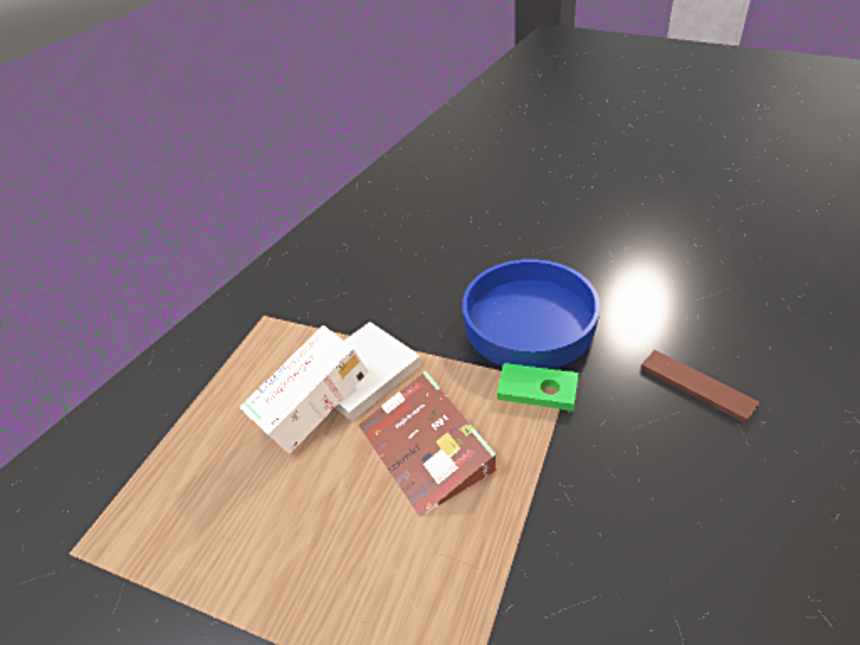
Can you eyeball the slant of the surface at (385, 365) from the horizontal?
0 degrees

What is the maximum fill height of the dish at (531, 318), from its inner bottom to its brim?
2.4cm

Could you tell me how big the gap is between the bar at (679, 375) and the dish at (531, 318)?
5.0cm

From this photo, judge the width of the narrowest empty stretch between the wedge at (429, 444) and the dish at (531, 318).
6.1cm

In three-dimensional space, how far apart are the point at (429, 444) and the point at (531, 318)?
17.8cm

